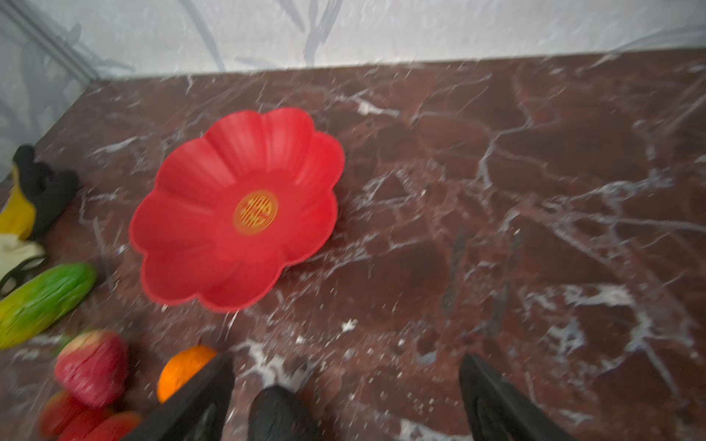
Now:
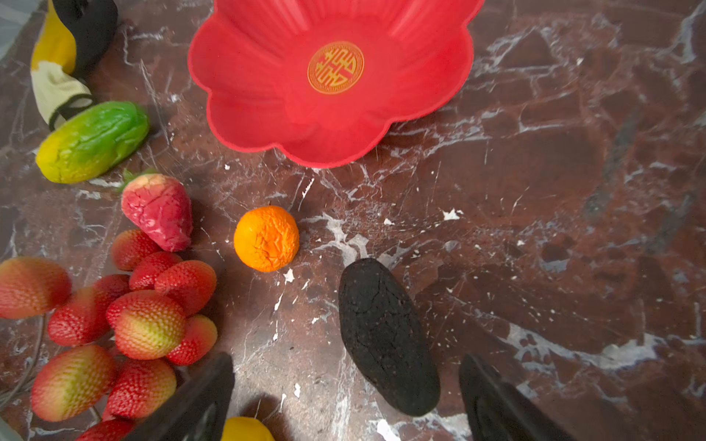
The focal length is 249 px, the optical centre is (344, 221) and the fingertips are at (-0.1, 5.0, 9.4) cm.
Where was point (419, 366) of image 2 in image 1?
out of view
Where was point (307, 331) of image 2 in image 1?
out of view
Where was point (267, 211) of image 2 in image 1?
[189, 354]
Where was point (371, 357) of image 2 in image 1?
out of view
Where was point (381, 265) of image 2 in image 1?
[283, 389]
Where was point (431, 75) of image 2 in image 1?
[318, 220]
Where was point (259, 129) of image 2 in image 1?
[189, 277]
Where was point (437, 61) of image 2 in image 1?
[320, 210]
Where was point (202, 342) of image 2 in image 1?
out of view
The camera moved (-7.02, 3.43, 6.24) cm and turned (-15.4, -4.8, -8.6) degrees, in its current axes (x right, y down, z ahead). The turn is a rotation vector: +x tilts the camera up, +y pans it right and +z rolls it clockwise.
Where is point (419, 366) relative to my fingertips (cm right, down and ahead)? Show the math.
Match in image 1: out of view, so can't triangulate
Estimated depth ≈ 14.5 cm
Right of the camera ≈ 4.4 cm
Down from the camera ≈ 7.9 cm
From the fingertips = (right, down, depth) - fingertips = (4.4, 7.9, 14.5) - (-0.1, 5.0, 9.4) = (4.5, 2.9, 5.1) cm
Would closing now pinch that exact spot? no
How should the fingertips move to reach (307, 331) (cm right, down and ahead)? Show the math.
Match in image 1: out of view, so can't triangulate
Estimated depth ≈ 20.2 cm
Right of the camera ≈ -2.9 cm
Down from the camera ≈ 8.3 cm
From the fingertips = (right, down, depth) - fingertips = (-2.9, 8.3, 20.2) - (-0.1, 5.0, 9.4) = (-2.8, 3.3, 10.8) cm
Would closing now pinch that exact spot? no
